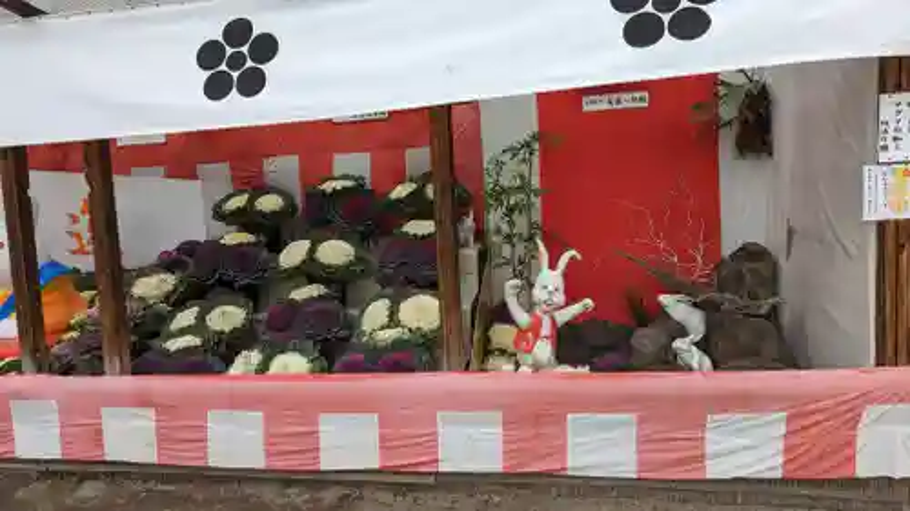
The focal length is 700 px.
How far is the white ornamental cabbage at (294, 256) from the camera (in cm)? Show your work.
Opposite edges: (280, 268), (309, 239)
Physical size ≈ 28.9 cm
Apparent size = √((309 − 280)² + (268 − 239)²) = 41 px
Depth = focal length × physical size / apparent size = 700 × 28.9 / 41 = 493.4 cm
